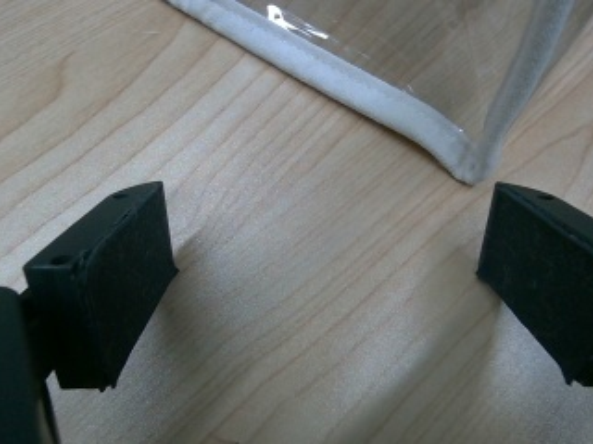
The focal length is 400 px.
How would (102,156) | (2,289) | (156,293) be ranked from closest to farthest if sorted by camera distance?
(2,289)
(156,293)
(102,156)

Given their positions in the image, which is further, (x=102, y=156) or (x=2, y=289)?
(x=102, y=156)

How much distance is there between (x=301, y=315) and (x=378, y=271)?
2.3 cm

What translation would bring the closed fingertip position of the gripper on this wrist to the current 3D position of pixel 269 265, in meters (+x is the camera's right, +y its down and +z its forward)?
(-0.013, 0.016, -0.002)

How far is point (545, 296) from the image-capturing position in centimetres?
7.5

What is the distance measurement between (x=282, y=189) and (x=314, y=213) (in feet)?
0.038

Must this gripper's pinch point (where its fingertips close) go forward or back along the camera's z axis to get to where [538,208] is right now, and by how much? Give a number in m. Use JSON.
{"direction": "back", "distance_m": 0.030}

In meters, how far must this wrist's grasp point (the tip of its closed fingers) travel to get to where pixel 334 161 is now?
0.017

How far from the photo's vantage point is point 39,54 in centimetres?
13.2

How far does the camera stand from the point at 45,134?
120mm

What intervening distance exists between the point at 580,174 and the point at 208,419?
12.3 centimetres

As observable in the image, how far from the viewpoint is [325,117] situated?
0.124 m

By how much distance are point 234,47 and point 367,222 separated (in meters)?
0.075

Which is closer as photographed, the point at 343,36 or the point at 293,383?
the point at 293,383

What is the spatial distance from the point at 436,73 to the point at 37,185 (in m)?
0.126

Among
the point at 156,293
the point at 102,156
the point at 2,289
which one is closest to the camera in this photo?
the point at 2,289

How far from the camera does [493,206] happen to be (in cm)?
9.0

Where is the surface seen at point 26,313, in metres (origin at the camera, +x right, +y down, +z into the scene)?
(-0.044, 0.015, 0.065)

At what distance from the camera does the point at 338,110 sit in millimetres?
125

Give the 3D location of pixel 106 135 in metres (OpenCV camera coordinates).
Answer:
(-0.057, -0.026, 0.120)

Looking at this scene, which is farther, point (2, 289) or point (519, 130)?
point (519, 130)

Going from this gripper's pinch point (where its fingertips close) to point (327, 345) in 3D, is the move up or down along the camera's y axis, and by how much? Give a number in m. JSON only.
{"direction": "down", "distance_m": 0.035}

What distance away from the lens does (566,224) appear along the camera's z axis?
7.1 centimetres

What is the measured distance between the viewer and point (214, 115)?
12.3 cm

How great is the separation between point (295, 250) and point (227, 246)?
18 mm

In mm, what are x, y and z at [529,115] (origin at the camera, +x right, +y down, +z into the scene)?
(73, -34, 125)

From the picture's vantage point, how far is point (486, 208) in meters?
0.113
